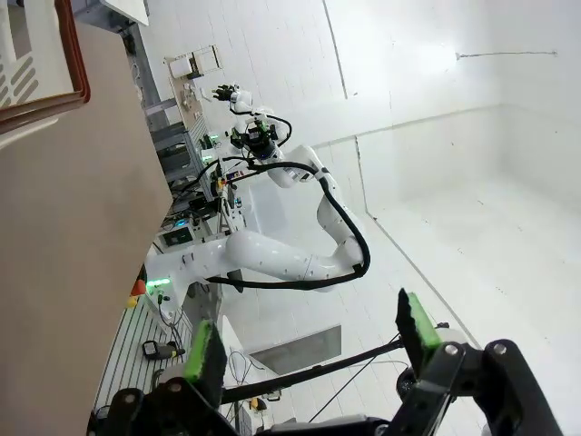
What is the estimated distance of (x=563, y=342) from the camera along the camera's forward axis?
6.214ft

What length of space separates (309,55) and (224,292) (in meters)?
3.32

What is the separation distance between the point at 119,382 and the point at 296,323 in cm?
302.9

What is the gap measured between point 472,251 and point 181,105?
3332 mm

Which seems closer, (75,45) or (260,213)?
(75,45)

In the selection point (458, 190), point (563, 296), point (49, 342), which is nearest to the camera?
point (49, 342)

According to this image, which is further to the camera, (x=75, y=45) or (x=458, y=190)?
(x=458, y=190)

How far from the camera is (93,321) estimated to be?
0.44 meters

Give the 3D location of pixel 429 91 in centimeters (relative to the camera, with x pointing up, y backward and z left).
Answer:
(185.7, -407.9, -194.9)

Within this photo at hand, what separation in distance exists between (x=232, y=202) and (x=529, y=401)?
9.975 ft

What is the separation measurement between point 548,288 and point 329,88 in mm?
3513

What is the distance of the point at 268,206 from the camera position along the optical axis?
10.525 feet

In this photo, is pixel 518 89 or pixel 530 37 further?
pixel 518 89

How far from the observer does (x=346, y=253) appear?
97.3 cm

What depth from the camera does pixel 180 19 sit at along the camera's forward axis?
11.228 feet

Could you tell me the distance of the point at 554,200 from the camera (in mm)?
3468

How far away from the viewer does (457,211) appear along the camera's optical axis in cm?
416.1

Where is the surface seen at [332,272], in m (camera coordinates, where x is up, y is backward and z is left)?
(-0.146, -0.961, -0.123)

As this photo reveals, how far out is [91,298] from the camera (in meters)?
0.45

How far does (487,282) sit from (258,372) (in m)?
2.60

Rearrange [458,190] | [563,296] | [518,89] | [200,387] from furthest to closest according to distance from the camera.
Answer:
[458,190] > [518,89] > [563,296] > [200,387]

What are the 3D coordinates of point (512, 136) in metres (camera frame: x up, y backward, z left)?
(1.338, -4.136, -3.411)

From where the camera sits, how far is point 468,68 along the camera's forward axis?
3.86 meters
